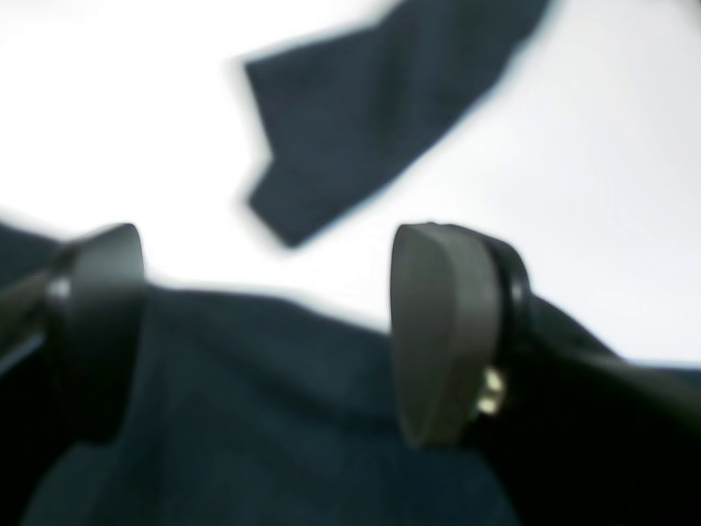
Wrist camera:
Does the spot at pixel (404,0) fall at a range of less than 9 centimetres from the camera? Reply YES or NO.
NO
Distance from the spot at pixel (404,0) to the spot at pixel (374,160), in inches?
2.6 inches
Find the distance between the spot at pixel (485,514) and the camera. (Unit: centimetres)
17.6 centimetres
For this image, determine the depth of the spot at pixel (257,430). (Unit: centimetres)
16.4 centimetres
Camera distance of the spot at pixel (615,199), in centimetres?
21.6 centimetres
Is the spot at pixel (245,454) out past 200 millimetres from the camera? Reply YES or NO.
NO
